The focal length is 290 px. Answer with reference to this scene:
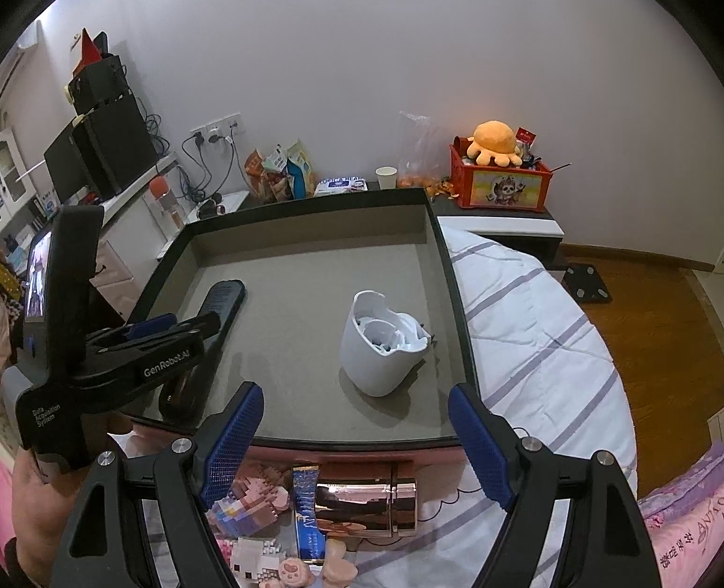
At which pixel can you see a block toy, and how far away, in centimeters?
(247,507), 11.9 centimeters

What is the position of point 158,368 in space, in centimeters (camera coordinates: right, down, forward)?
(-10.2, 3.6, 11.6)

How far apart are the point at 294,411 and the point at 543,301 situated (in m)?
0.231

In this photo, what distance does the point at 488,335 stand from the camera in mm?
213

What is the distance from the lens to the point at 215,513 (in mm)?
113

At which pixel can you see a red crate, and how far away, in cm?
[501, 183], 81.5 cm

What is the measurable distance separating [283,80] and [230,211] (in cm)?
55.2

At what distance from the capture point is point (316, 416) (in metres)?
0.186

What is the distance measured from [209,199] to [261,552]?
1.260 m

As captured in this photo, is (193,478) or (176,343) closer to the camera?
(193,478)

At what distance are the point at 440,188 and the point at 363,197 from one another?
806mm

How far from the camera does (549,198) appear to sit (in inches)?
41.12

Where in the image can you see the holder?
(383, 347)

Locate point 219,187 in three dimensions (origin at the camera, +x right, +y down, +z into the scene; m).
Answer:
(-0.624, -0.485, 1.117)

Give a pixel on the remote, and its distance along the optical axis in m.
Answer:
(226, 295), 0.262 m

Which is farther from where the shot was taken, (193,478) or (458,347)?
(458,347)

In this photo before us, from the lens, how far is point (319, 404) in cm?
19.3

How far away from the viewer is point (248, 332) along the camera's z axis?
9.61 inches

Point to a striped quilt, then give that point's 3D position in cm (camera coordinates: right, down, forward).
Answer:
(538,328), at (14.8, 2.7, 20.9)

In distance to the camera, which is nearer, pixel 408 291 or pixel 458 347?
pixel 458 347

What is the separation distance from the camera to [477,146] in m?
0.812

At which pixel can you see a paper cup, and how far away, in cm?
(387,177), 96.2 cm

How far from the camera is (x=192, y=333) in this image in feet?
0.465
